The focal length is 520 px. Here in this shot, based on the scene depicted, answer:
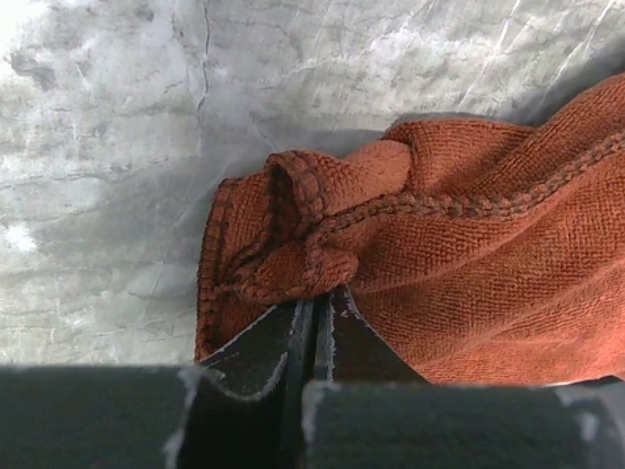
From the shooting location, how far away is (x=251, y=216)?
126 mm

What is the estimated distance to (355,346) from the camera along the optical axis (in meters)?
0.090

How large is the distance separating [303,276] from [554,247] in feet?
0.229

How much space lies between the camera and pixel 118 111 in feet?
0.373

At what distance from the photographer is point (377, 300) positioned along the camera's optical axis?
0.467ft

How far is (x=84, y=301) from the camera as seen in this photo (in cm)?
14.0

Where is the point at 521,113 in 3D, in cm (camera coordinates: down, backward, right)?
(-3.8, -15.6, 6.5)

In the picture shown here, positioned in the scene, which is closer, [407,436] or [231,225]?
[407,436]

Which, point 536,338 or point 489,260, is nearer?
point 489,260

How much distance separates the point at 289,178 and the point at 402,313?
0.172 ft

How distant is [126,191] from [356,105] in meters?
0.061

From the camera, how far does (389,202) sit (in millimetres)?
119

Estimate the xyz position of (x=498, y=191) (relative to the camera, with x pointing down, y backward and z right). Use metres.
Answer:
(-0.011, -0.128, 0.048)

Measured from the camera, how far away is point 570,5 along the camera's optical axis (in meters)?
0.138

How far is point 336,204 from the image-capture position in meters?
0.115

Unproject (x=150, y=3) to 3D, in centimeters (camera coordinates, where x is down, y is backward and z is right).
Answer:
(-4.6, -10.3, -3.2)

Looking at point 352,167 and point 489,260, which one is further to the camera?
point 489,260

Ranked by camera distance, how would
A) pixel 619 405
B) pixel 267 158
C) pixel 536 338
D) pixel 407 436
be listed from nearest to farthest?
pixel 407 436 < pixel 267 158 < pixel 536 338 < pixel 619 405

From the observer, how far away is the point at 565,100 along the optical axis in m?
0.159

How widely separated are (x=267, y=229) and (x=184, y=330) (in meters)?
0.052

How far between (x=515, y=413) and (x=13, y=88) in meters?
0.109

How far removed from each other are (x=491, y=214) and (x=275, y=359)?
6.6cm

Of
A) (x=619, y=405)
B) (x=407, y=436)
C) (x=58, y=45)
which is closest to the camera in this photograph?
(x=407, y=436)
